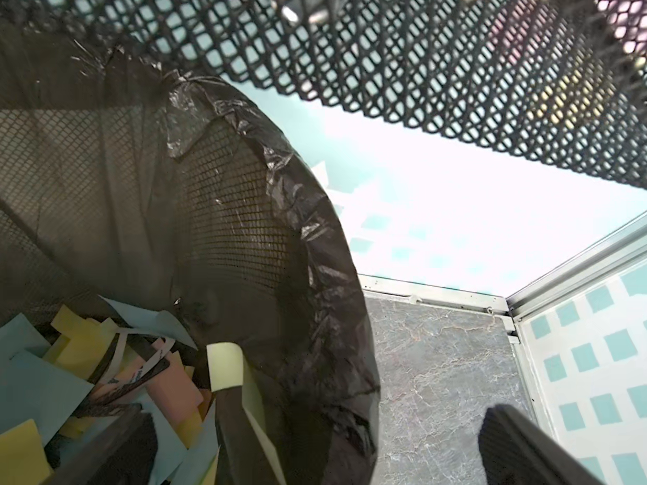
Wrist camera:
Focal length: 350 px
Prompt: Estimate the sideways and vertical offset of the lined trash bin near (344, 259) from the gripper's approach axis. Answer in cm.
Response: 0.8cm to the right; 2.7cm up.

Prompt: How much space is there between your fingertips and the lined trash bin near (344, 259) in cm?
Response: Roughly 5.2cm.

